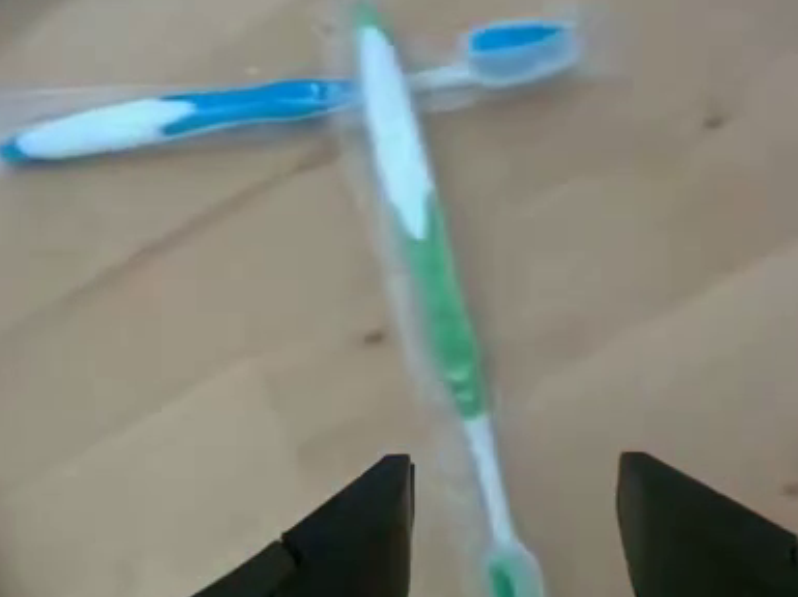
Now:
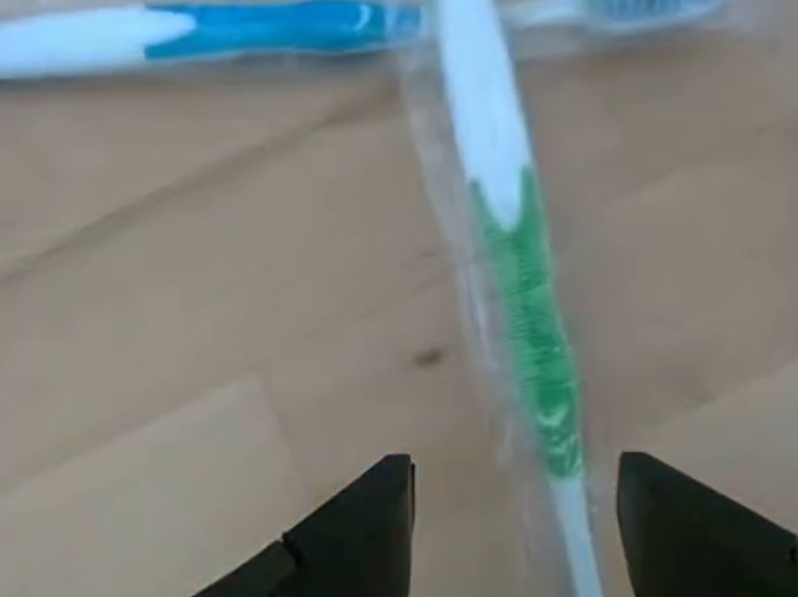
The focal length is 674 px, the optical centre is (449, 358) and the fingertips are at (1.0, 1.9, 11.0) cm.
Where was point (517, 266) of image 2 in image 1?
[426, 265]
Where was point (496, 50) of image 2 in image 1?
[403, 107]
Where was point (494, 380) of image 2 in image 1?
[412, 350]
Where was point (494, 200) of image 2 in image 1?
[407, 218]
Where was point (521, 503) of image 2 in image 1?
[438, 438]
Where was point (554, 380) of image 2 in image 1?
[458, 346]
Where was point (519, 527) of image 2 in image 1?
[440, 457]
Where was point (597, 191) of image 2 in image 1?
[491, 206]
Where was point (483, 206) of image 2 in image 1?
[400, 223]
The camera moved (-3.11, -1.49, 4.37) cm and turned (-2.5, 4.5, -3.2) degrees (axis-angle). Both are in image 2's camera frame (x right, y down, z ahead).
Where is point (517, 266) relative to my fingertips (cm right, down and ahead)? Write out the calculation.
In image 1: (426, 265)
Lens distortion: small
With the camera's turn undone = (426, 265) rotated by (2.5, -4.5, 3.2) degrees = (379, 232)
Disparity in x = 379 - 517 = -138 px
Pixels from centre = 379 - 449 = -70 px
Depth = (focal length × move right - pixels from centre × move ahead) / disparity = (674 × (-3.11) - (-70) × 4.37) / (-138) = (-2096.14 - (-305.9)) / (-138) = -1790.24 / (-138) = 13.0 cm
Right of the camera = (x - centre x) × depth / focal length = (517 - 449) × 13.0 / 674 = 1.3 cm
Down from the camera = (y - centre y) × depth / focal length = (266 - 358) × 13.0 / 674 = -1.8 cm
From the fingertips = (right, down, depth) - fingertips = (1.3, -1.8, 13.0) - (1.0, 1.9, 11.0) = (0.3, -3.7, 2.0) cm
Is that point where the fingertips would close? no
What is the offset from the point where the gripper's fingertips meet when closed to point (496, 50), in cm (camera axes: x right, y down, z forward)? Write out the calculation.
In image 1: (403, 107)
Lens distortion: small
With the camera's turn undone = (403, 107) rotated by (2.5, -4.5, 3.2) degrees = (363, 67)
Disparity in x = 363 - 496 = -133 px
Pixels from centre = 363 - 449 = -86 px
Depth = (focal length × move right - pixels from centre × move ahead) / disparity = (674 × (-3.11) - (-86) × 4.37) / (-133) = (-2096.14 - (-375.82)) / (-133) = -1720.32 / (-133) = 12.9 cm
Right of the camera = (x - centre x) × depth / focal length = (496 - 449) × 12.9 / 674 = 0.9 cm
Down from the camera = (y - centre y) × depth / focal length = (50 - 358) × 12.9 / 674 = -5.9 cm
From the fingertips = (right, down, depth) - fingertips = (0.9, -5.9, 12.9) - (1.0, 1.9, 11.0) = (-0.1, -7.8, 1.9) cm
Is that point where the fingertips would close? no
